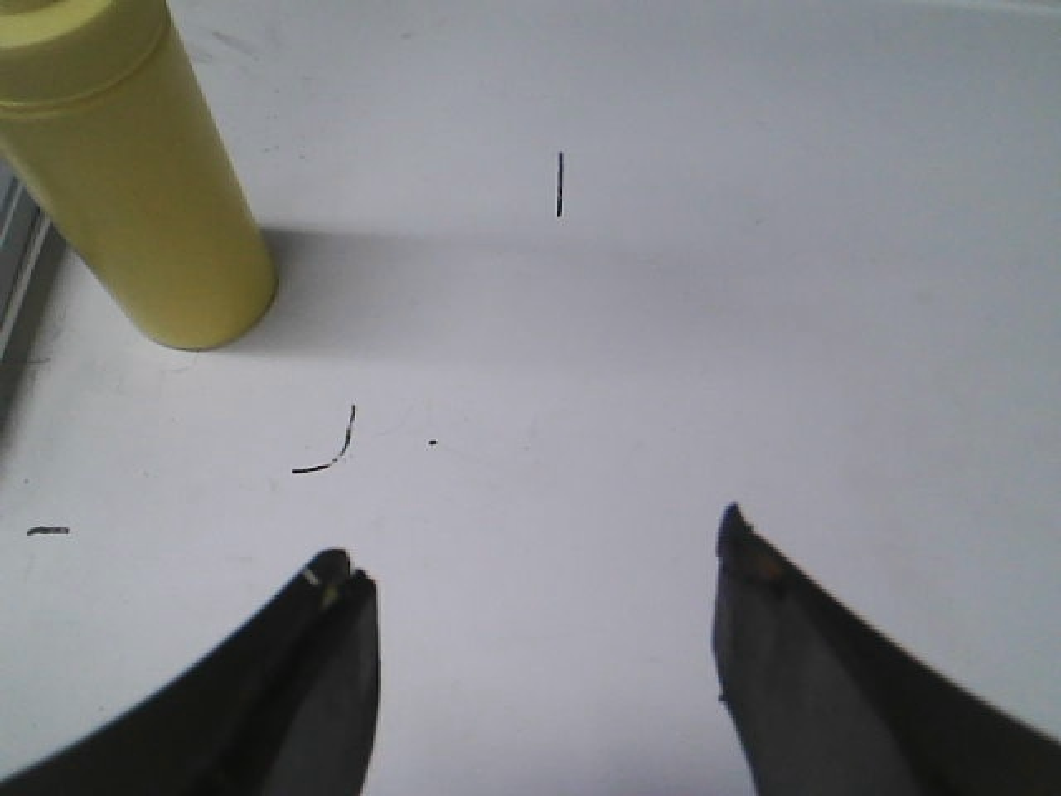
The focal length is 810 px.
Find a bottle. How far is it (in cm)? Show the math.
Pixel: (140, 174)
Endpoints: (39, 202), (217, 130)
Apparent size = √((217 - 39)² + (202 - 130)²) = 192 px
Physical size ≈ 5.9 cm
Distance = focal length × physical size / apparent size = 810 × 5.9 / 192 = 24.9 cm
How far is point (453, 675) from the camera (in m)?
0.300
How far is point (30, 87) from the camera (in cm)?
21.3
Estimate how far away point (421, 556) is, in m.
0.318
